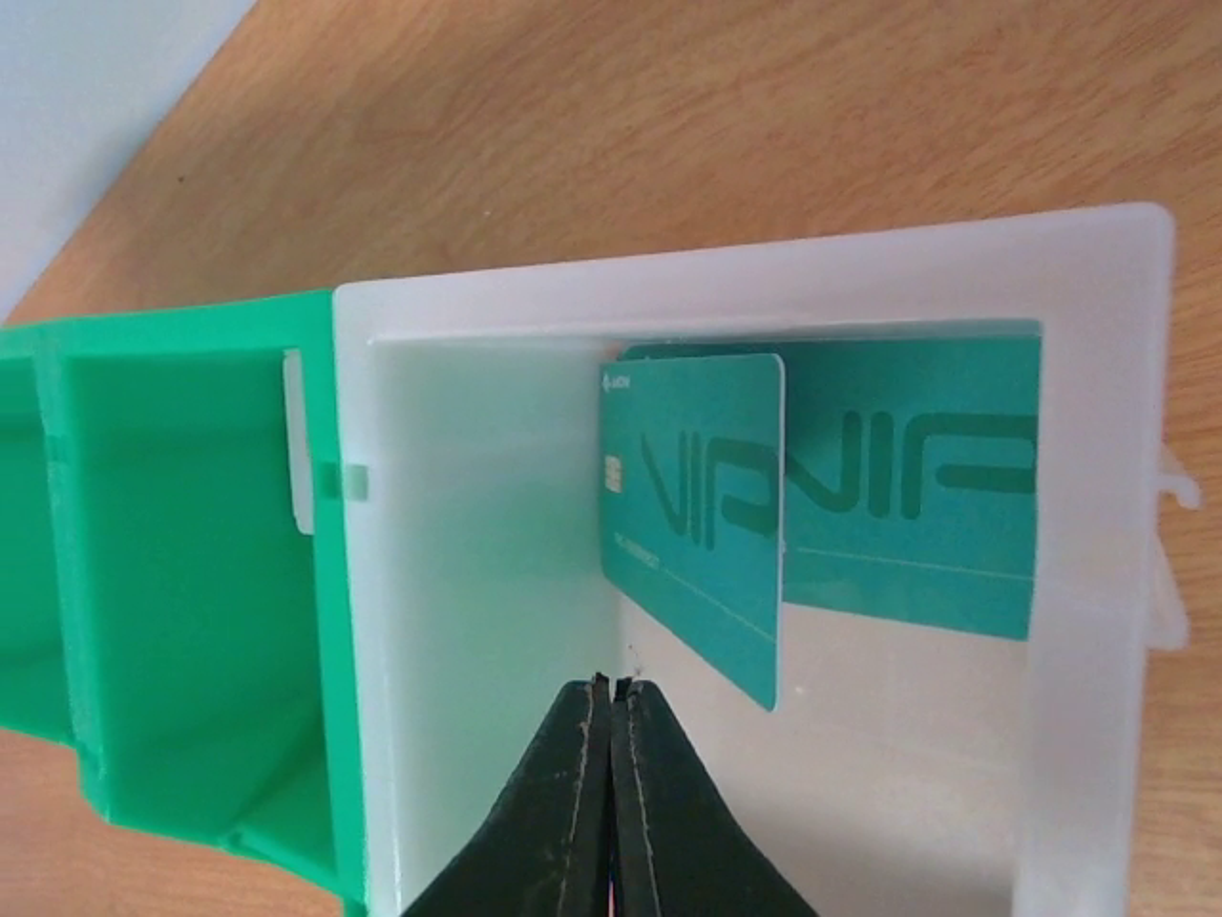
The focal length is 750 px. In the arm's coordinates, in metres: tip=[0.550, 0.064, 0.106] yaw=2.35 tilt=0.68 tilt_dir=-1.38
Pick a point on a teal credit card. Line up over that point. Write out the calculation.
Teal credit card: pixel (694, 428)
Going straight down, the gripper lands at: (738, 636)
Gap right in the picture ≈ -0.013 m
Gap up in the picture ≈ 0.034 m
Picture right, in the arm's axes = (cos(yaw), sin(yaw)) = (cos(2.35), sin(2.35)) = (-0.703, 0.711)
Picture up, in the arm's axes = (-sin(yaw), cos(yaw)) = (-0.711, -0.703)
Move = gap right * picture right + gap up * picture up = -0.013 * (-0.703, 0.711) + 0.034 * (-0.711, -0.703) = (-0.015, -0.033) m
New position = tip + move = (0.550, 0.064) + (-0.015, -0.033) = (0.535, 0.031) m
Distance to move = sqrt((-0.015)^2 + (-0.033)^2) = 0.036 m
Lined up to begin with (within 0.02 m)? 0.036 >= 0.02, so no
